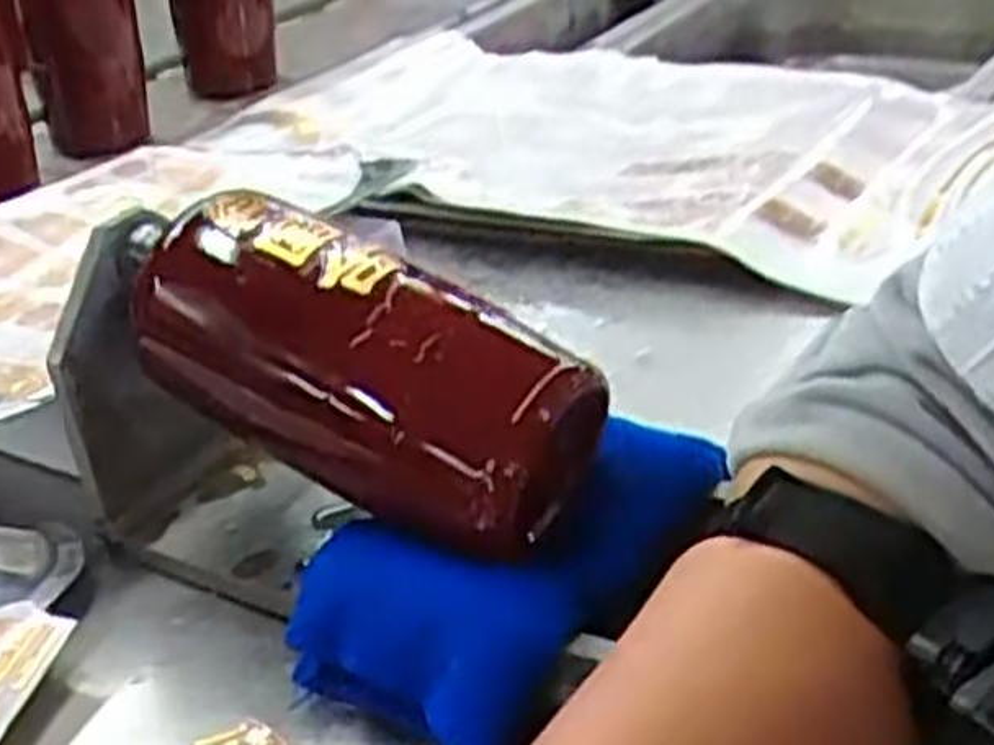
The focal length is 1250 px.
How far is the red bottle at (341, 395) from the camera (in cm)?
45.2
